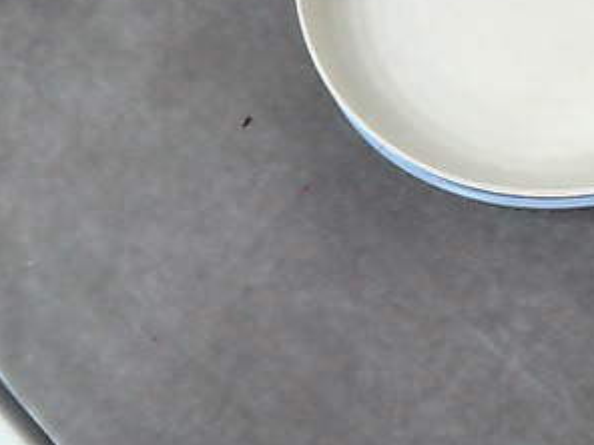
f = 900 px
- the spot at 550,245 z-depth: 0.32 m
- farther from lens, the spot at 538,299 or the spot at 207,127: the spot at 207,127
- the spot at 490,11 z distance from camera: 0.35 m
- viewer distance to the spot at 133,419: 0.36 m
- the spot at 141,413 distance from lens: 0.36 m
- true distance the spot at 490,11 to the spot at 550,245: 0.10 m
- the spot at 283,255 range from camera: 0.36 m
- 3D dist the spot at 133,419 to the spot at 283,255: 0.09 m
